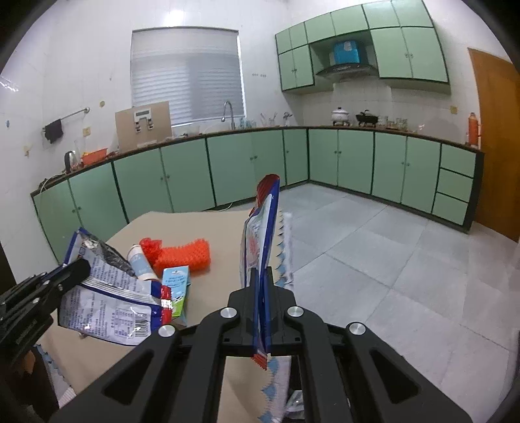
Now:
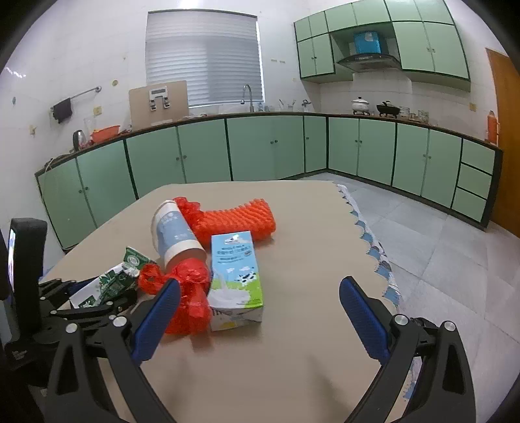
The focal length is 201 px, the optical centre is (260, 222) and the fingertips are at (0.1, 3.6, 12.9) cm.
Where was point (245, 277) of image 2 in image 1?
[177, 298]
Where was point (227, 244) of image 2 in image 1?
[172, 275]
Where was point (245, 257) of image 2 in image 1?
[181, 284]
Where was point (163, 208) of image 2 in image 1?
[132, 251]
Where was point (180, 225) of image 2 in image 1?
[142, 263]
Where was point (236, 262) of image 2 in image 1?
[175, 288]
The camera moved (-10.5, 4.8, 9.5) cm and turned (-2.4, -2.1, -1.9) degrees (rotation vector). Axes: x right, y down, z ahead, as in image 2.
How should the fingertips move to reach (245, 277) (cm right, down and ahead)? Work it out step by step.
Match in image 1: (177, 298)
Lens distortion: too large to triangulate
Estimated depth ≈ 18.2 cm
Right of the camera = (x - centre x) · depth / focal length = (245 - 260) · 18.2 / 201 = -1.4 cm
Down from the camera = (y - centre y) · depth / focal length = (277 - 222) · 18.2 / 201 = 5.0 cm
From the fingertips = (right, down, depth) - fingertips = (-1.4, 5.0, 18.2) - (0.1, 3.6, 12.9) = (-1.5, 1.4, 5.3) cm
Is that point where the fingertips would close? no
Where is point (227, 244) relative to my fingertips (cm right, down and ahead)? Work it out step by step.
Match in image 1: (172, 275)
Lens distortion: too large to triangulate
Estimated depth ≈ 22.8 cm
Right of the camera = (x - centre x) · depth / focal length = (227 - 260) · 22.8 / 201 = -3.7 cm
Down from the camera = (y - centre y) · depth / focal length = (244 - 222) · 22.8 / 201 = 2.5 cm
From the fingertips = (right, down, depth) - fingertips = (-3.7, 2.5, 22.8) - (0.1, 3.6, 12.9) = (-3.8, -1.1, 9.9) cm
Is that point where the fingertips would close? no
